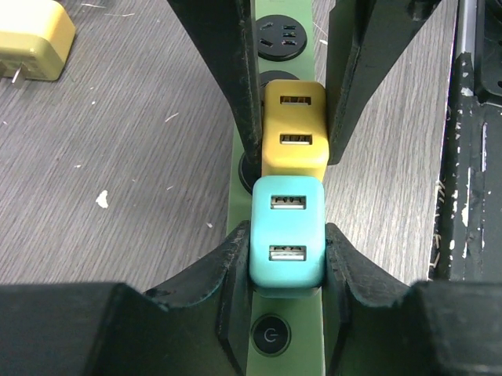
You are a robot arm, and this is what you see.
(1) How far into the scene is the round black button seen at x=270, y=328, counting from the camera?
Solution: 147 mm
(2) How far away along the pointing direction is the yellow plug seen at x=295, y=144 from the gripper fingertips?
Solution: 13 mm
(3) Where does the round black button seen at x=270, y=328 sit laterally compared with the fingertips?
Solution: 7 mm left
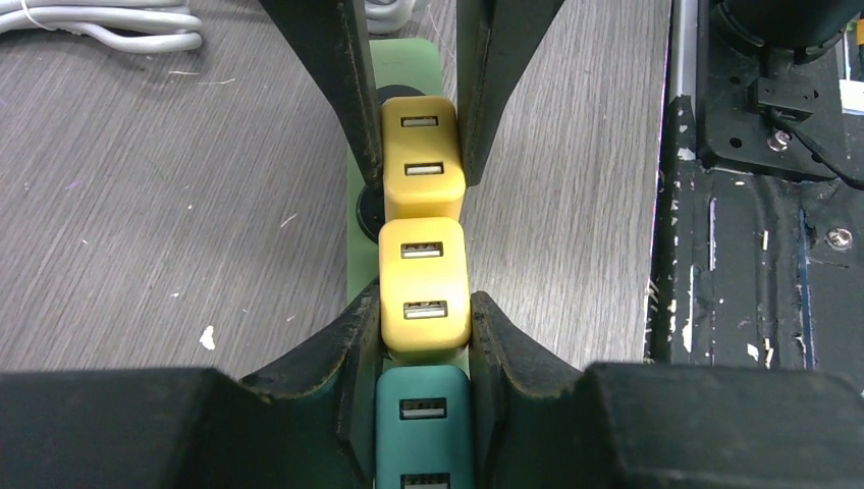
(4) How far into the scene is the yellow plug seen at x=424, y=175, counting from the camera?
Solution: 140 mm
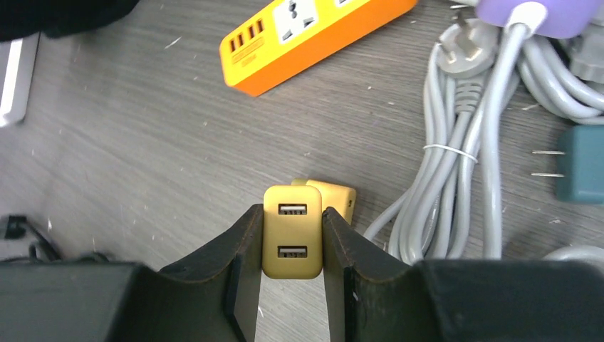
(5) How far into the scene is the teal plug, counting from the camera?
Solution: 160 mm
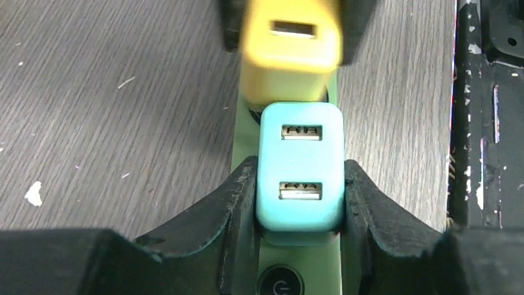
(6) How far into the scene is the round black button seen at x=281, y=287, counting from the camera?
Solution: 145 mm
